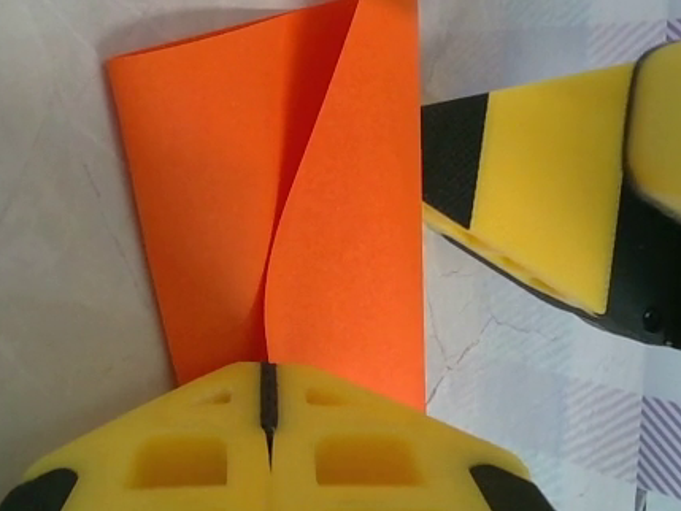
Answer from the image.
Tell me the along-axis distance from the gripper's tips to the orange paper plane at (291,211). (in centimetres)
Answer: 1.7cm
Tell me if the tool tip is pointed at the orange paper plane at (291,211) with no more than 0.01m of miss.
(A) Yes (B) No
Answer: B
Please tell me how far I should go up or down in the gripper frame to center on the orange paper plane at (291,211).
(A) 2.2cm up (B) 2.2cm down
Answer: A
